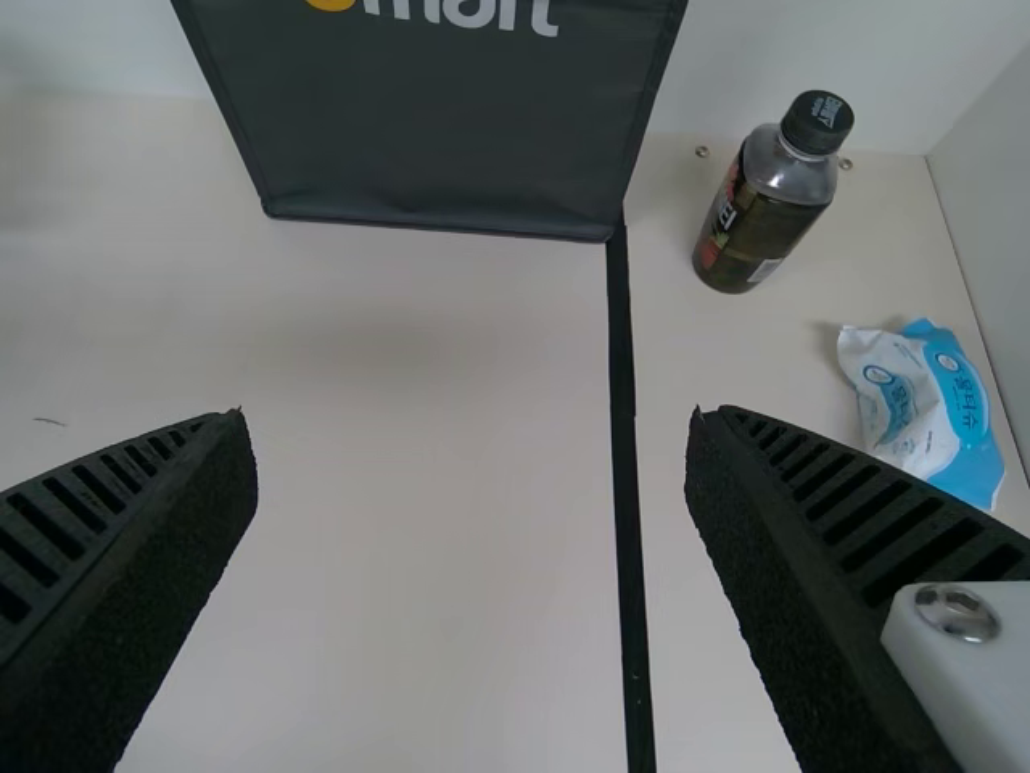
The real width of the bottle is roughly 0.07 m.
The bottle lies at roughly 0.43 m from the camera.
The segment joining the bottle @ (766, 210) and the packet @ (931, 413) has a length of 0.18 m.
From the viewpoint of this photo, the packet is 0.42 m away.
